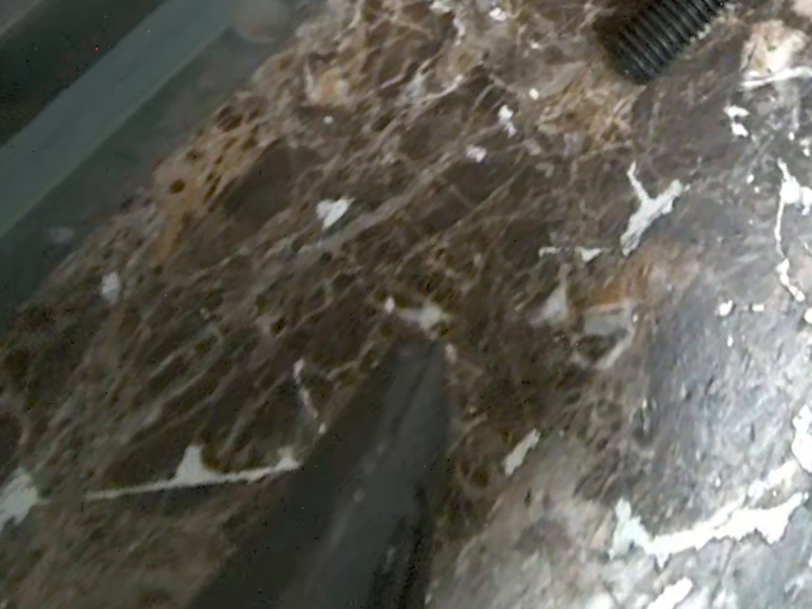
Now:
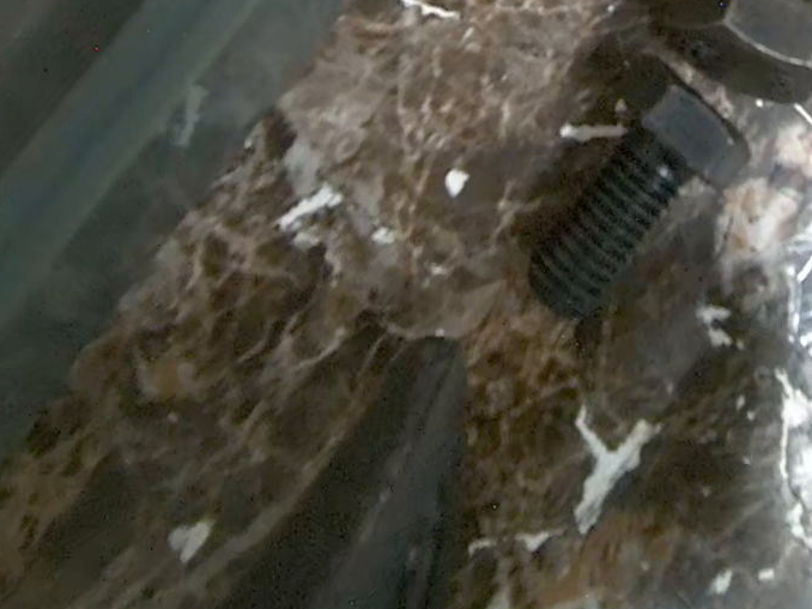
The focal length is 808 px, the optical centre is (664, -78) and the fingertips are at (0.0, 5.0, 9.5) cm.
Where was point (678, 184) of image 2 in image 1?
out of view
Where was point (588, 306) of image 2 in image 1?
[652, 76]
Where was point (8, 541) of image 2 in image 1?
[196, 189]
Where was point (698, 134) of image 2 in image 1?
out of view
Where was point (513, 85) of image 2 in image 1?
out of view
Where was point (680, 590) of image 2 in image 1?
[694, 308]
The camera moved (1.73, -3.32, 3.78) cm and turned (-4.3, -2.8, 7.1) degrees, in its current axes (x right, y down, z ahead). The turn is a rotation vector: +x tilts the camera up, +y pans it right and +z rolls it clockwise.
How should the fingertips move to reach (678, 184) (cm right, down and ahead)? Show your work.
Same point in image 1: out of view, so can't triangulate
Depth by eye ≈ 10.7 cm
Right of the camera ≈ 0.2 cm
Down from the camera ≈ 3.2 cm
Offset = (right, down, depth) − fingertips = (0.2, 3.2, 10.7) − (0.0, 5.0, 9.5) = (0.2, -1.8, 1.2) cm
Between the fingers? no
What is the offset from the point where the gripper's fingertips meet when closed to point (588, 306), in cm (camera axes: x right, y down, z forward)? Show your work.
Same point in image 1: (652, 76)
Lens distortion: small
With the camera's turn undone = (652, 76) rotated by (4.3, 2.8, -7.1) degrees = (707, 12)
Disparity in y = 12 − 306 = -294 px
Pixels from centre = 12 − (-78) = 90 px
Depth = (focal length × move down − pixels from centre × move ahead) / disparity = (808 × (-3.32) − 90 × 3.78) / (-294) = (-2682.56 − 340.2) / (-294) = -3022.76 / (-294) = 10.3 cm
Right of the camera ≈ -1.0 cm
Down from the camera ≈ 4.6 cm
Offset = (right, down, depth) − fingertips = (-1.0, 4.6, 10.3) − (0.0, 5.0, 9.5) = (-1.0, -0.4, 0.8) cm
Between the fingers? maybe
